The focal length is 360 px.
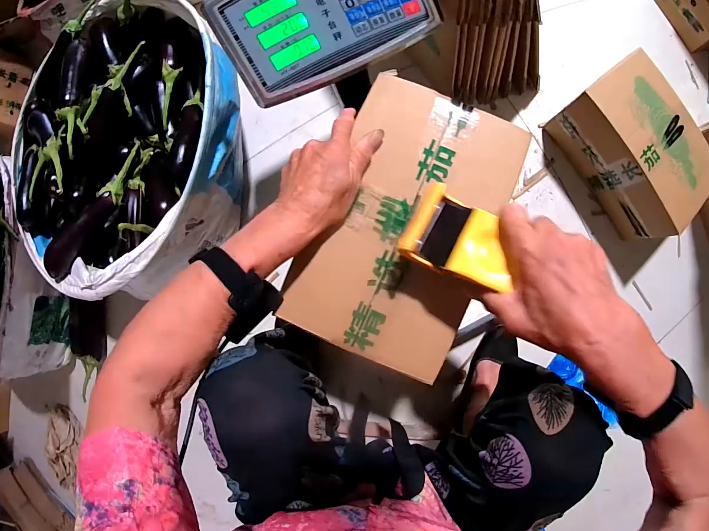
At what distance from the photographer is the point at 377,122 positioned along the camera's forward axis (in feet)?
1.180

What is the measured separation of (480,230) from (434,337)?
130mm

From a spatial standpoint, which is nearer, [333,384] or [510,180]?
[510,180]

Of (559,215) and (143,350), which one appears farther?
(559,215)

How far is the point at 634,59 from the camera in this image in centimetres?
40.8

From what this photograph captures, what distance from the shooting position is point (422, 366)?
355 millimetres

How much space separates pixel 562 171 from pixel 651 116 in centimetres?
22.7

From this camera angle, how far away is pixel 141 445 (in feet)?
0.629

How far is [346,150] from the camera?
342 mm

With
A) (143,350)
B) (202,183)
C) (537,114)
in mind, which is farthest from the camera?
(537,114)

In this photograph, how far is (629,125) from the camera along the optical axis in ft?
1.378

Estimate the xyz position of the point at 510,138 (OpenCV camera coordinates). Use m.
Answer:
(0.163, -0.135, 0.341)

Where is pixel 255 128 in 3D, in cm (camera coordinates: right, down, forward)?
(-20.6, -27.6, 68.4)

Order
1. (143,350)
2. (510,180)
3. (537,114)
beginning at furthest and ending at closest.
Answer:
(537,114) > (510,180) > (143,350)

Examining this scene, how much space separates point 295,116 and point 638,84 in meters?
0.648

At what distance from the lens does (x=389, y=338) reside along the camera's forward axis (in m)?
0.359

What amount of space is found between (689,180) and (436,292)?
517 millimetres

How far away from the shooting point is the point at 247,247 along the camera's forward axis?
30.0cm

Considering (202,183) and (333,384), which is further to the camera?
(333,384)

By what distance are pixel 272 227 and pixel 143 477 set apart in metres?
0.231

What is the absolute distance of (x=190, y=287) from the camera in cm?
26.4

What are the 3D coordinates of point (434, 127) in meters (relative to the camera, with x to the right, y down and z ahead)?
(0.081, -0.144, 0.351)

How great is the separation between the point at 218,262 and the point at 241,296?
34 millimetres
